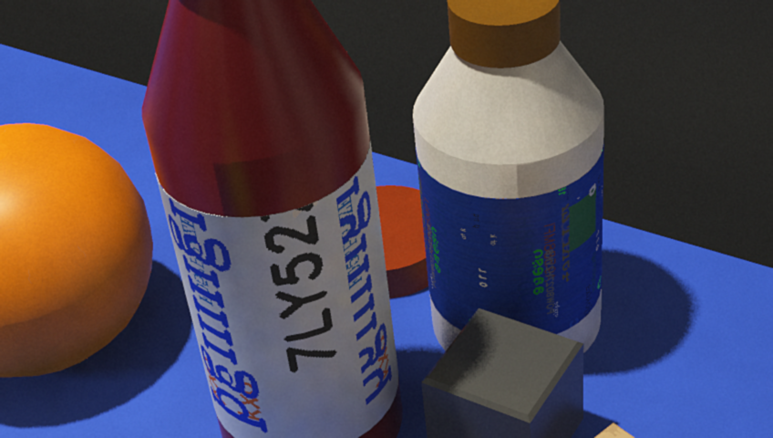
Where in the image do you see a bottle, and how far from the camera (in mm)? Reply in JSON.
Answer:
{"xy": [511, 173], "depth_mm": 350}

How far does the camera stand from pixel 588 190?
366 millimetres

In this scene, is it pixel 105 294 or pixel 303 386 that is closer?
pixel 303 386

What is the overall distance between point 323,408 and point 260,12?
0.115 meters

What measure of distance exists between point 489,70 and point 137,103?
0.235m

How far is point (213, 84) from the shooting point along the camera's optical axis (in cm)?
29.5

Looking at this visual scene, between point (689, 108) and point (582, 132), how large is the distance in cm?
24.9

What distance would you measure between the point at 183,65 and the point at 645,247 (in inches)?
7.91

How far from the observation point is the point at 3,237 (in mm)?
371

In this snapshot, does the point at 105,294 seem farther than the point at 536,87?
Yes

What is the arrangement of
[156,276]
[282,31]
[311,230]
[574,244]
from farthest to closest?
[156,276]
[574,244]
[311,230]
[282,31]

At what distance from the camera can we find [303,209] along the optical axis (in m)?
0.311

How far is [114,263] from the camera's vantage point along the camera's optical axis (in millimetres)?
388

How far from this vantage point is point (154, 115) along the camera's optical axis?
1.013 feet

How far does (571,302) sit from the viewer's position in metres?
0.386

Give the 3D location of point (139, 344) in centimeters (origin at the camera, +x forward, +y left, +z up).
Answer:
(42.6, 8.1, -4.1)

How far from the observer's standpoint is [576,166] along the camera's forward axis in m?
0.356

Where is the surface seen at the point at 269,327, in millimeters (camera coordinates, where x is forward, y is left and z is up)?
(332, 30, -28)
